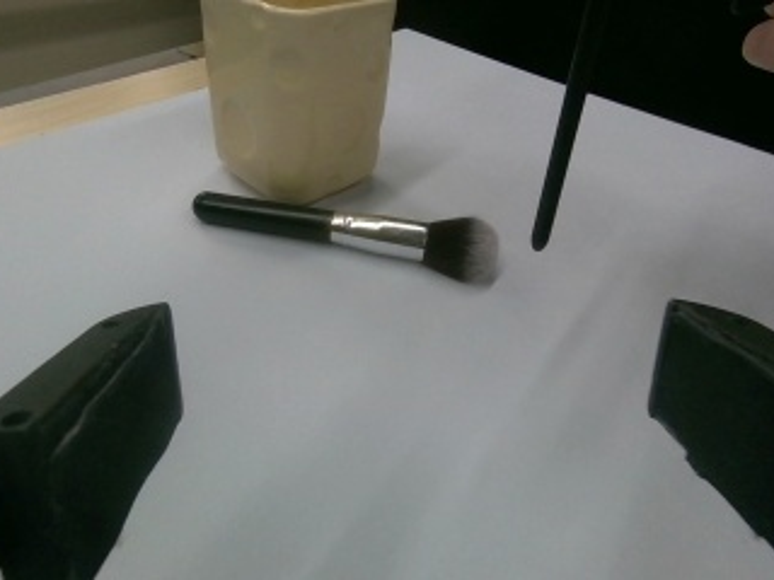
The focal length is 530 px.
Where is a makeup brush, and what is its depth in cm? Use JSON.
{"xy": [453, 245], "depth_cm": 26.8}
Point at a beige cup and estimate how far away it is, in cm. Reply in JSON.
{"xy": [296, 51], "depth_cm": 24.2}
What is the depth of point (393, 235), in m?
0.28
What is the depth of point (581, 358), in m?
0.24
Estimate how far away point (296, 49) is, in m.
0.24
